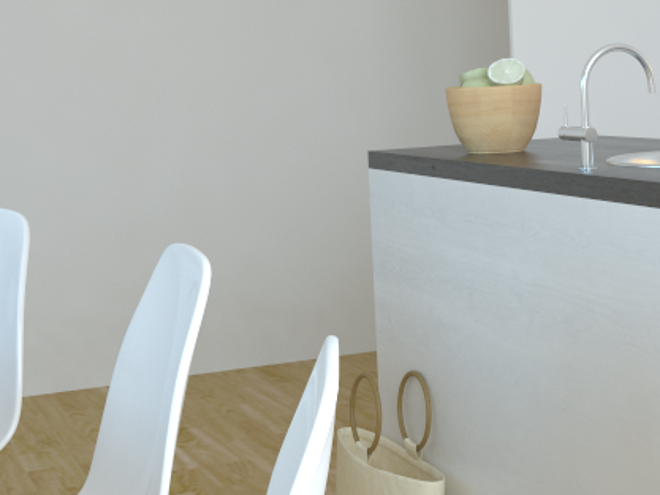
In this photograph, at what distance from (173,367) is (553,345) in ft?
2.49

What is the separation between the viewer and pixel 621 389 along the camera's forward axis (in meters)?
2.26

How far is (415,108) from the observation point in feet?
18.6

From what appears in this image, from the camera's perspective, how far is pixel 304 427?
4.46 feet

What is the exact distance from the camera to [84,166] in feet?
17.2

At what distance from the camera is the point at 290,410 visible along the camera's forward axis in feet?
15.8

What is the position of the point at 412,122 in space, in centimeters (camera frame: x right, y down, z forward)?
(33, -51, 566)

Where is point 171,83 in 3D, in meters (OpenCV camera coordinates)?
(-0.60, -0.62, 5.31)

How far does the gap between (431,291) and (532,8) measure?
1.64 m

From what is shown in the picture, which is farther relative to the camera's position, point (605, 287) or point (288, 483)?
point (605, 287)

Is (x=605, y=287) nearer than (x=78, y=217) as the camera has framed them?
Yes

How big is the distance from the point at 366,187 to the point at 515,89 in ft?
9.12

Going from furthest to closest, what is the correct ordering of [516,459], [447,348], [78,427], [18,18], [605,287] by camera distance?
[18,18] > [78,427] > [447,348] > [516,459] > [605,287]

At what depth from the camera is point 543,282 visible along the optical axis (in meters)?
2.47

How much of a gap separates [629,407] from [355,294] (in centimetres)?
344

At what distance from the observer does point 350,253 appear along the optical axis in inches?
222

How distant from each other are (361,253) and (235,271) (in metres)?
0.52

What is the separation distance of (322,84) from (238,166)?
18.4 inches

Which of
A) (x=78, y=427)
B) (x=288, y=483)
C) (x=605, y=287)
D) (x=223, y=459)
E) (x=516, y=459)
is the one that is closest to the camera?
(x=288, y=483)

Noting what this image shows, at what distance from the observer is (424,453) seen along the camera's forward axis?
3058 mm

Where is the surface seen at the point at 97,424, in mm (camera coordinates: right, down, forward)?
(-765, 577, 4780)

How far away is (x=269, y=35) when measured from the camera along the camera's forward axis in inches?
213

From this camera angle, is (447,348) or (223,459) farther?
(223,459)
